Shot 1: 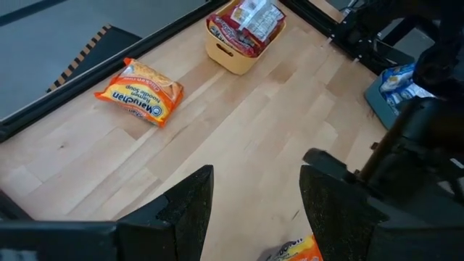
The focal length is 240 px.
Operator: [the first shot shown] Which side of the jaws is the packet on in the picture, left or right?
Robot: Left
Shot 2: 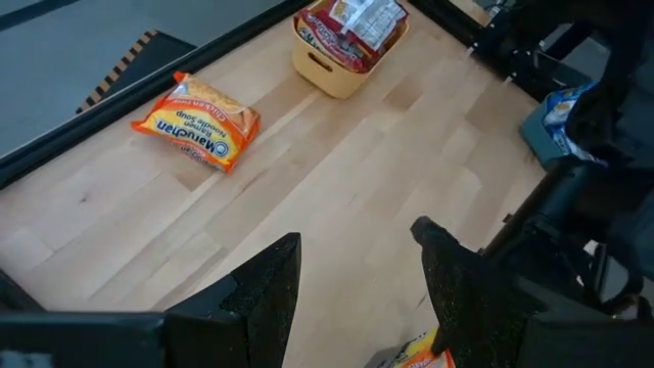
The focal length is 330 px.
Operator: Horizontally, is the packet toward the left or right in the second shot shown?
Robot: Left
